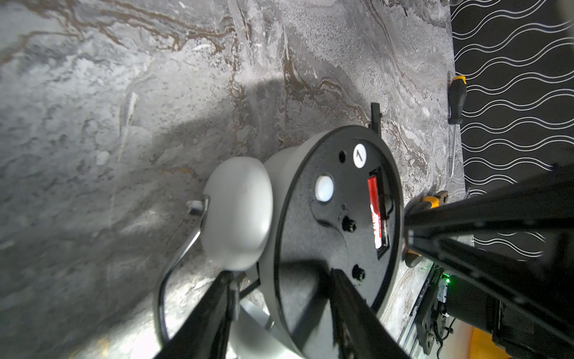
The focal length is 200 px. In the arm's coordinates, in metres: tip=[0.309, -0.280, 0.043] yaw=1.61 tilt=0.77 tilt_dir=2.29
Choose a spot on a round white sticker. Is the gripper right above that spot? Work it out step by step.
Round white sticker: pixel (359, 152)
Going straight down, the gripper lands at: (283, 283)
Gap right in the image ≈ 0.044 m
Gap up in the image ≈ 0.059 m
Image right, in the arm's axes = (cos(yaw), sin(yaw)) = (cos(1.61), sin(1.61)) = (-0.039, 0.999)
Image up, in the arm's axes = (-sin(yaw), cos(yaw)) = (-0.999, -0.039)
Move = gap right × image right + gap up × image up = 0.044 × (-0.039, 0.999) + 0.059 × (-0.999, -0.039) = (-0.061, 0.042) m
New position = tip + move = (0.309, -0.280) + (-0.061, 0.042) = (0.248, -0.238) m
Distance to move = √((-0.061)² + 0.042²) = 0.074 m
Lined up (within 0.02 m)? 0.074 ≥ 0.02, so no
